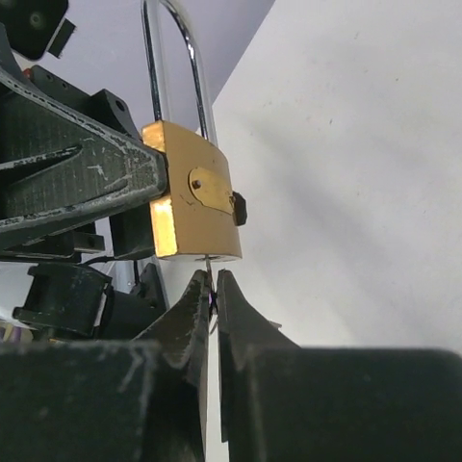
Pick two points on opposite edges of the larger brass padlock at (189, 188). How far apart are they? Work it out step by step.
Actual span ~ 4.6 cm
Endpoints: (182, 127), (199, 259)
Span in pixels = sqrt((199 - 182)**2 + (259 - 127)**2) = 133 px
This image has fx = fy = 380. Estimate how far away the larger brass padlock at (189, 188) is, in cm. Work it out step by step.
Distance from the camera = focal length * actual span / span in pixels = 380 * 4.6 / 133 = 13.1 cm
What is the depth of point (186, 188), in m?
0.13
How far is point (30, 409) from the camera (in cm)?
3.1
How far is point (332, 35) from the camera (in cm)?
37.6
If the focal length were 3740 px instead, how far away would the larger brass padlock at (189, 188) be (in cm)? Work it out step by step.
Distance from the camera = focal length * actual span / span in pixels = 3740 * 4.6 / 133 = 129.4 cm
